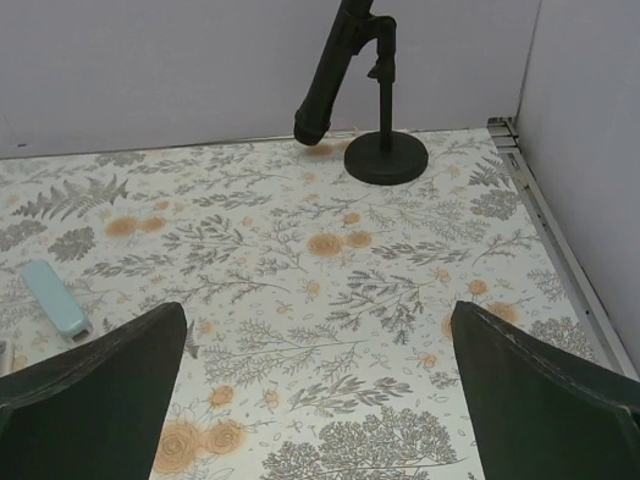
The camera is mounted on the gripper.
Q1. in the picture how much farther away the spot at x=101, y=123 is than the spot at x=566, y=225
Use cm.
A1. 17.1 cm, approximately.

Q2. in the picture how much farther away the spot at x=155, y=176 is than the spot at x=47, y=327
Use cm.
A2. 19.0 cm, approximately.

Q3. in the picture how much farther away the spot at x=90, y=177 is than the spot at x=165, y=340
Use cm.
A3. 56.7 cm, approximately.

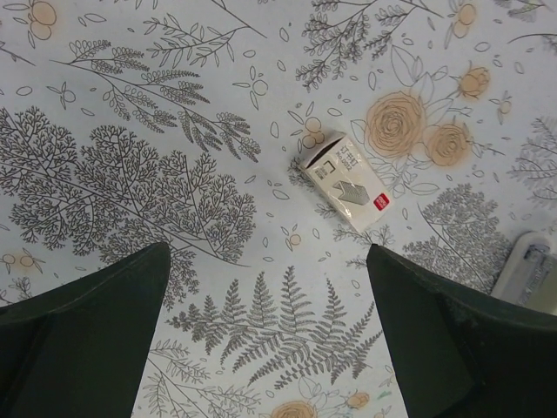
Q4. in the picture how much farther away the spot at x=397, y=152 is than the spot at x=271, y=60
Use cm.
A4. 3.1 cm, approximately.

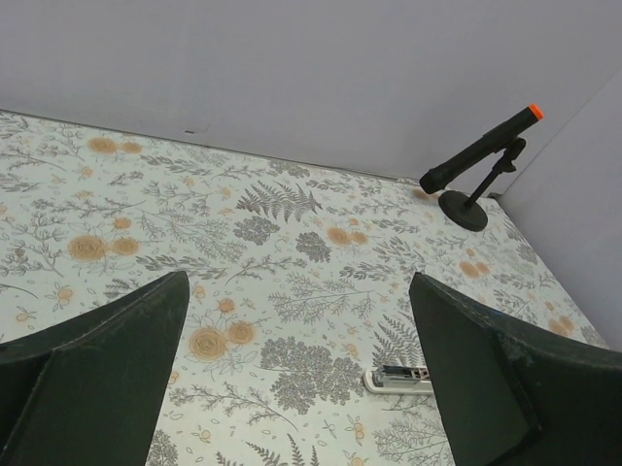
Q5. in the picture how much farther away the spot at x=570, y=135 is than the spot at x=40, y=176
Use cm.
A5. 34.6 cm, approximately.

